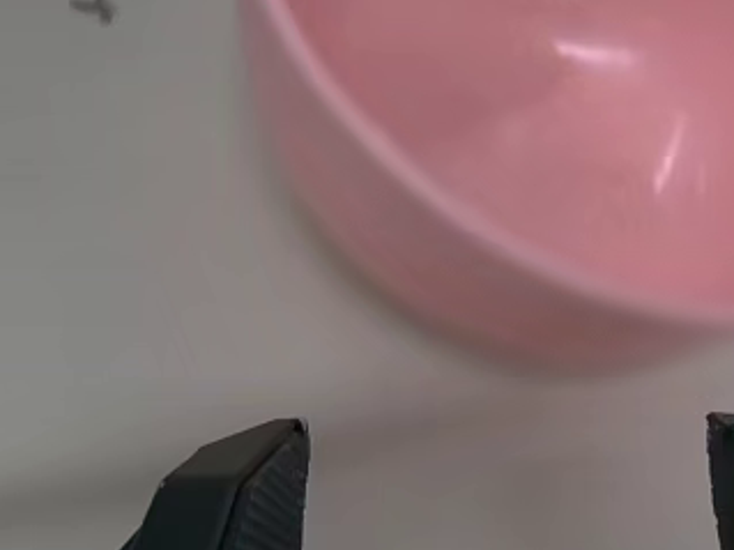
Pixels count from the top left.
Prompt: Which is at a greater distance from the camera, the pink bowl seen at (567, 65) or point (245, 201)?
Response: The pink bowl seen at (567, 65)

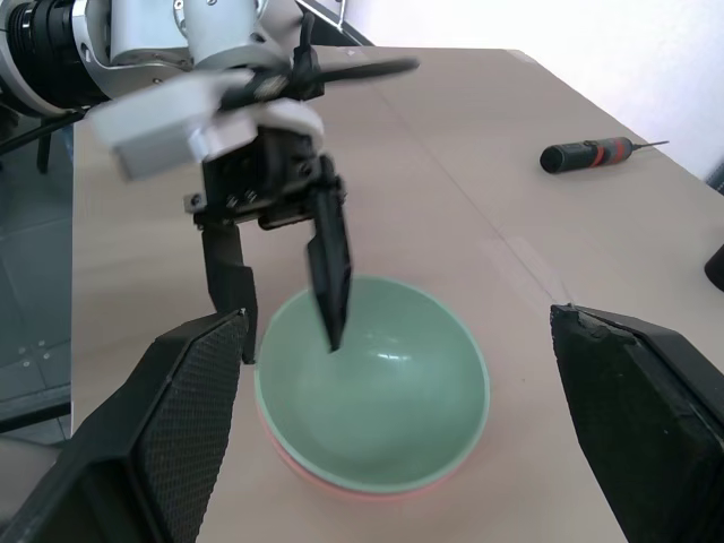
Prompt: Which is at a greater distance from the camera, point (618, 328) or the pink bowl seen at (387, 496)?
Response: The pink bowl seen at (387, 496)

